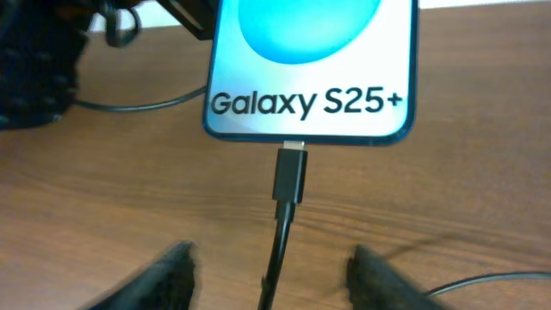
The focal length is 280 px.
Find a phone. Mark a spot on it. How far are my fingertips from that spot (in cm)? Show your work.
Where the fingertips would meet: pixel (272, 256), depth ≈ 9.5 cm
Phone: pixel (312, 74), depth ≈ 9.6 cm
Forward = object depth - fingertip depth = 9.6 - 9.5 = 0.1 cm
Right of the fingertips ≈ 1.4 cm
Down from the fingertips ≈ -6.2 cm
Total distance = √(forward² + right² + down²) = √(0.1² + 1.4² + (-6.2)²) = 6.4 cm
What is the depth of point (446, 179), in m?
0.308
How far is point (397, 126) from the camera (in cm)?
8.5
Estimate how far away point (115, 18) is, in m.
0.164
